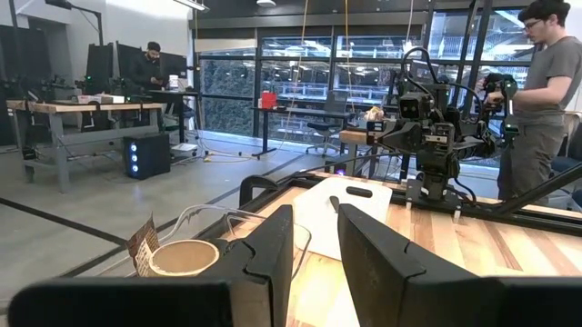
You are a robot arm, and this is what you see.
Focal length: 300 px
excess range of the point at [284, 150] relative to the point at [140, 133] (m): 1.57
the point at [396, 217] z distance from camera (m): 0.66
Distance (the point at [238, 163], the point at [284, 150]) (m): 1.06
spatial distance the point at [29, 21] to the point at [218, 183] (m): 2.70
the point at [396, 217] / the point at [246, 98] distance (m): 4.98
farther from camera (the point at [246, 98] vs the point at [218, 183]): point at [246, 98]
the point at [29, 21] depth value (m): 3.19
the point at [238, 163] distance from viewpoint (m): 4.29
